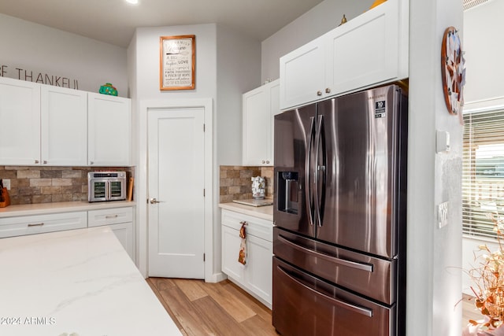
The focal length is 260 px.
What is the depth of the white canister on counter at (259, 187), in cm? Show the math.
Edge pixels: (258, 176), (258, 199)
True size ≈ 28.1 cm
Apparent size = 199 - 176 = 23 px
Depth = focal length * true size / apparent size = 260 * 28.1 / 23 = 317.7 cm
